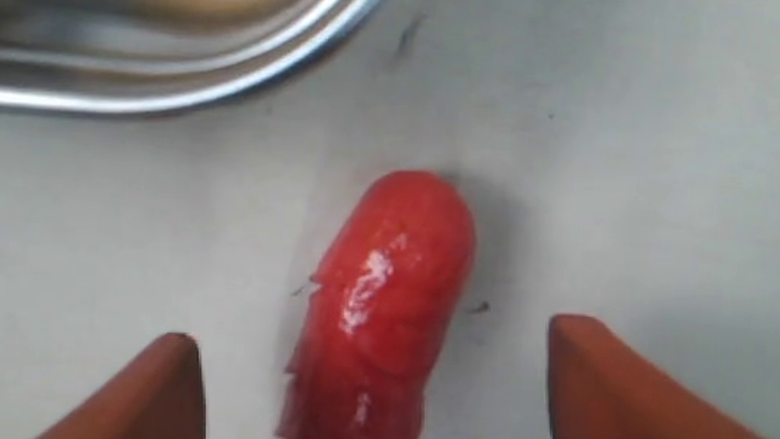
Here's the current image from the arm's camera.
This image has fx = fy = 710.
Q1. fingertips to the sausage, forward component along the gripper's axis only, in centimetres? Just the number.
A1. 0.7

